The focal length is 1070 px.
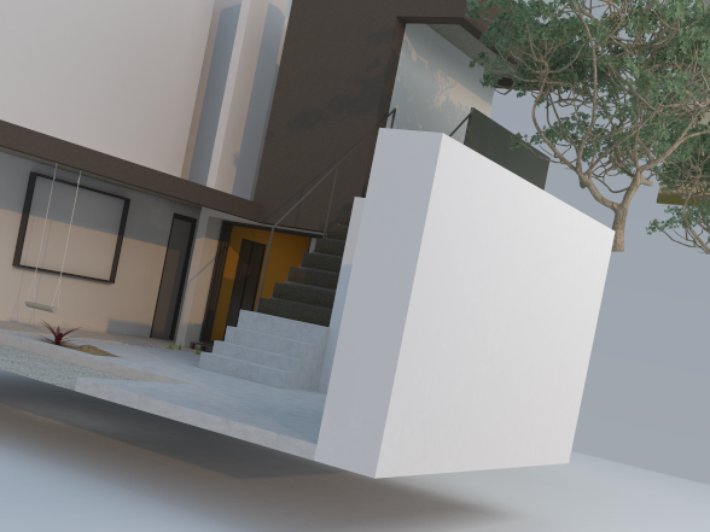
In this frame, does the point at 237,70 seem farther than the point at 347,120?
Yes

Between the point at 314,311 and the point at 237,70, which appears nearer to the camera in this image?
the point at 314,311

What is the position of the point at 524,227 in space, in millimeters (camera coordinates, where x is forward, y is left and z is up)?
(8781, -1361, 308)

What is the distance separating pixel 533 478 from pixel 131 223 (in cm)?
688

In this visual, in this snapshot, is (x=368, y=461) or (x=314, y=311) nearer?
(x=368, y=461)

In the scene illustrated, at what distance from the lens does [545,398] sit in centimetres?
988

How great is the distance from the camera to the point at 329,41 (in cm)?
1518

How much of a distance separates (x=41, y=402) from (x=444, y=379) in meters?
5.96

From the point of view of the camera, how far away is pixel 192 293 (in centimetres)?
1615

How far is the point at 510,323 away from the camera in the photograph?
8836mm

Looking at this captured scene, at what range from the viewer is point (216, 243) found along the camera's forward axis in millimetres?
16451

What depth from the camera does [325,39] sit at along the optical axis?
15216 millimetres

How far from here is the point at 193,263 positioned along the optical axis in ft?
53.2

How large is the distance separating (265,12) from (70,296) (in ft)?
17.7

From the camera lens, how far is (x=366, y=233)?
7.42 m

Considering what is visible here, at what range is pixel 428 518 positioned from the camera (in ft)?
31.8

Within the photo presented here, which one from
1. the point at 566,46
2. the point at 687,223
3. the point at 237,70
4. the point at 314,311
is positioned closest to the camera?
the point at 314,311

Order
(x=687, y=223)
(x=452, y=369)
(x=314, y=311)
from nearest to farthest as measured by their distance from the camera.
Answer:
1. (x=452, y=369)
2. (x=314, y=311)
3. (x=687, y=223)

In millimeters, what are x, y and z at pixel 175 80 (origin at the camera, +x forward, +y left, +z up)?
(16322, 2752, 2856)

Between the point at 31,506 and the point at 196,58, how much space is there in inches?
427

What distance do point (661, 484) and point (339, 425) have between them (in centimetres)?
1102

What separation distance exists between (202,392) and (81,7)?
731cm

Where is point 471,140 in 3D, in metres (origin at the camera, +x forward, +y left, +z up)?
(14.62, -1.55, 1.68)
